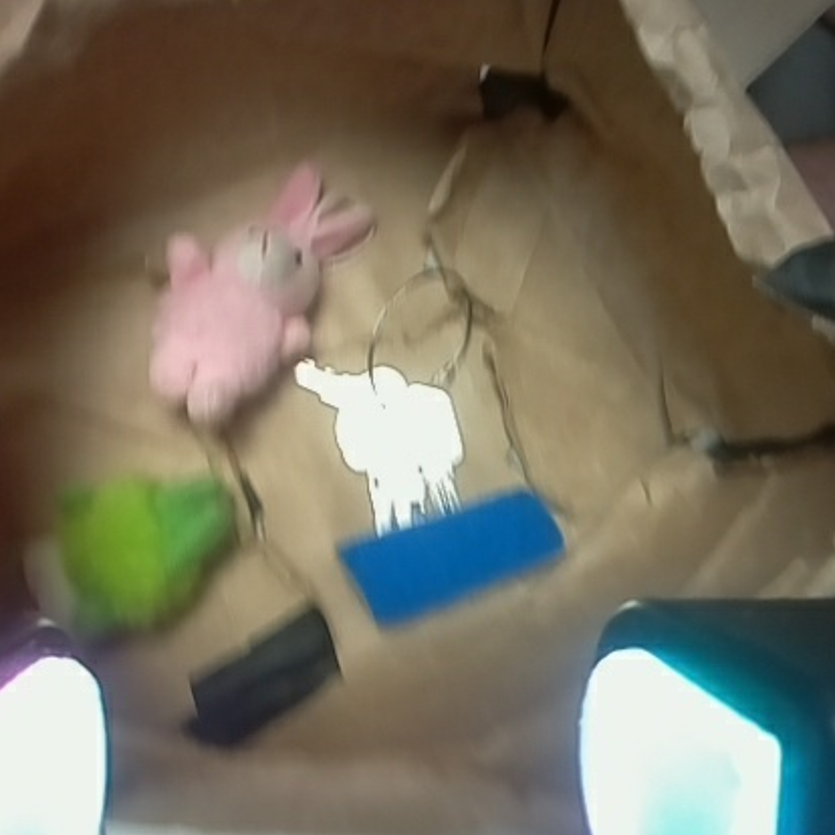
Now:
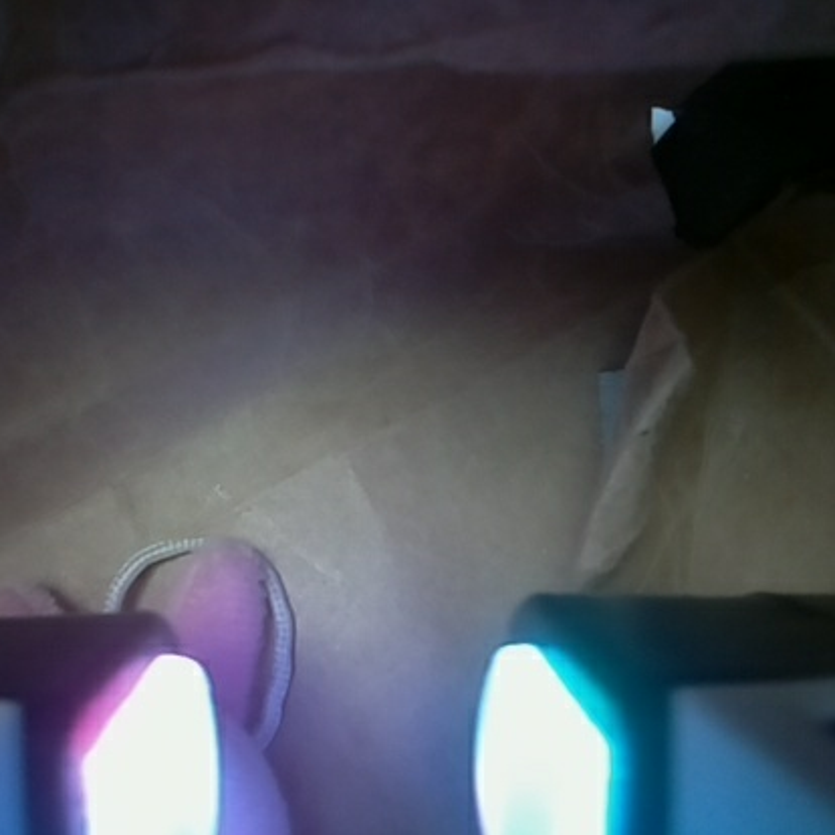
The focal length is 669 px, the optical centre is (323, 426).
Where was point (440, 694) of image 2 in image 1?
[379, 260]
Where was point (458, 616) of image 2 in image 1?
[388, 237]
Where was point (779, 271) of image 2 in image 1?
[516, 136]
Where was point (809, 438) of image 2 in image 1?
[516, 196]
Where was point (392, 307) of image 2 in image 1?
[378, 131]
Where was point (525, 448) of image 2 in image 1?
[418, 188]
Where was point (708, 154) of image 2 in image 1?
[496, 90]
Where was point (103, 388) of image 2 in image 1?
[276, 144]
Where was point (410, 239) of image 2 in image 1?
[388, 107]
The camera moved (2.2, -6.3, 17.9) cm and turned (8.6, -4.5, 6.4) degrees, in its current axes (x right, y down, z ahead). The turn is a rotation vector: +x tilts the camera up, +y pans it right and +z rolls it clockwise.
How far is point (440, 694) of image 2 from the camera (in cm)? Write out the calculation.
Same point in image 1: (379, 260)
Lens distortion: small
With the camera's turn undone = (379, 260) rotated by (-8.6, 4.5, -6.4) degrees = (417, 354)
Shift in y = 354 - 694 = -340 px
Pixels from centre = 354 - 426 = -72 px
Depth = (focal length * move down - pixels from centre * move ahead) / shift = (669 * (-6.3) - (-72) * 17.9) / (-340) = (-4214.7 - (-1288.8)) / (-340) = -2925.9 / (-340) = 8.6 cm
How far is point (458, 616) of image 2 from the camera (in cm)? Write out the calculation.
Same point in image 1: (388, 237)
Lens distortion: small
With the camera's turn undone = (388, 237) rotated by (-8.6, 4.5, -6.4) degrees = (423, 332)
Shift in y = 332 - 616 = -284 px
Pixels from centre = 332 - 426 = -94 px
Depth = (focal length * move down - pixels from centre * move ahead) / shift = (669 * (-6.3) - (-94) * 17.9) / (-284) = (-4214.7 - (-1682.6)) / (-284) = -2532.1 / (-284) = 8.9 cm
